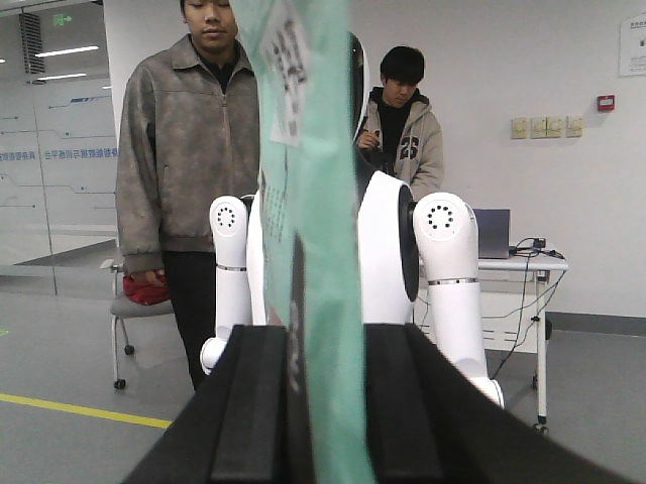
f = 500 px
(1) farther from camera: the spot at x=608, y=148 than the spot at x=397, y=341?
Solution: Yes
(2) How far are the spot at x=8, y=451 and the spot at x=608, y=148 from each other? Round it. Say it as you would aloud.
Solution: Three hundred sixty-two centimetres
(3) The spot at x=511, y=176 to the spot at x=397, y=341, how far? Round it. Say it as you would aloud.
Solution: Three hundred forty-nine centimetres
